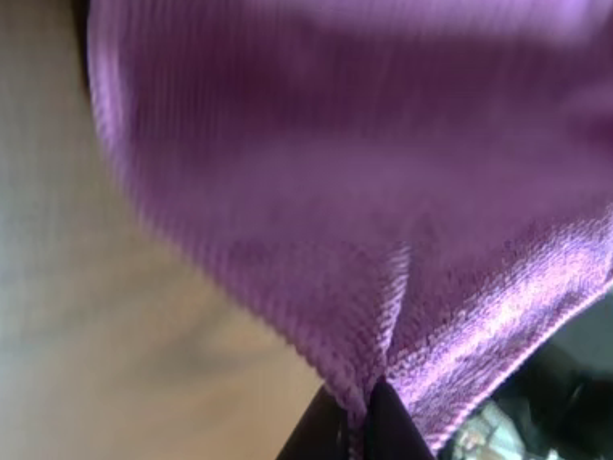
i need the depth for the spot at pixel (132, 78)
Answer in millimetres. 109
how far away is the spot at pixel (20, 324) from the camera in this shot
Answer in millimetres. 128
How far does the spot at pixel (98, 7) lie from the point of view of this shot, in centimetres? 9.7
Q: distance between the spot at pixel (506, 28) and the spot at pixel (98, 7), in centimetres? 14.8
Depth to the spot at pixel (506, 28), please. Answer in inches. 7.4
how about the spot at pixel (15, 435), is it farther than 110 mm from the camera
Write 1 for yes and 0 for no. 1
